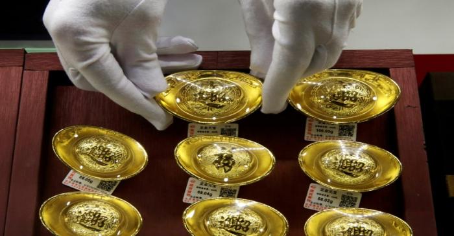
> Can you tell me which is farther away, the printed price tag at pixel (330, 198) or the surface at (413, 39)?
surface at (413, 39)
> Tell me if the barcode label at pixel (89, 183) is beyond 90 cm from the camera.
no
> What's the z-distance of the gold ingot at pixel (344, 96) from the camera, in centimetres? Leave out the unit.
58.5
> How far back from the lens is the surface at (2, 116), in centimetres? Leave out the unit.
60.7
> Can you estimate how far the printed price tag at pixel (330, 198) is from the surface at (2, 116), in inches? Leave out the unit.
9.0
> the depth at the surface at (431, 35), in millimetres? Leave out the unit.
732
